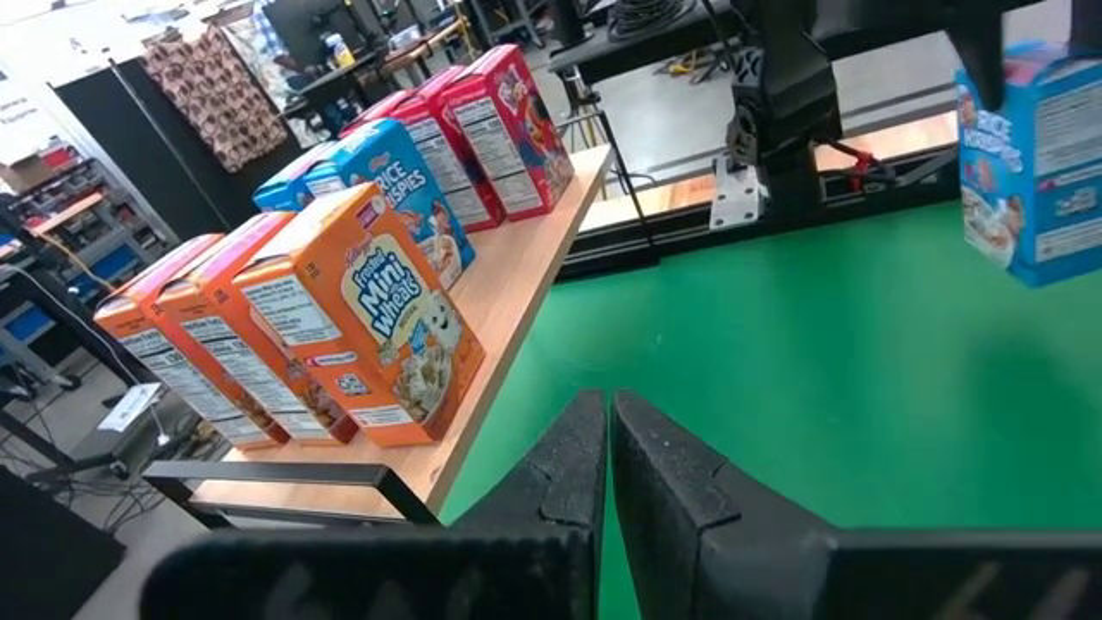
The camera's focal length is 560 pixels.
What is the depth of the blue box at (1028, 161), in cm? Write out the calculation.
True size ≈ 13.8 cm
Edge pixels: (1028, 43), (1028, 285)
Size in the image = 285 - 43 = 242 px
Depth = focal length * true size / size in the image = 560 * 13.8 / 242 = 31.9 cm
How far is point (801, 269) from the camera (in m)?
0.51
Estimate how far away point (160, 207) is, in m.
4.47
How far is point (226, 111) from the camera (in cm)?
491.3
